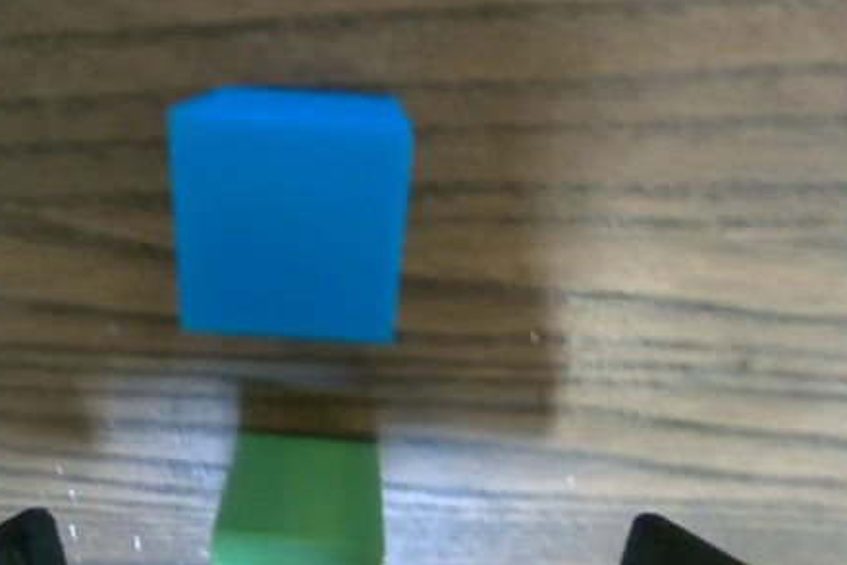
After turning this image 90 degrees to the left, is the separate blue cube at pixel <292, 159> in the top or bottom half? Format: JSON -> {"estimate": "bottom"}
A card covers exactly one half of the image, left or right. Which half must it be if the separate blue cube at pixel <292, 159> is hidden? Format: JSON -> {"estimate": "left"}
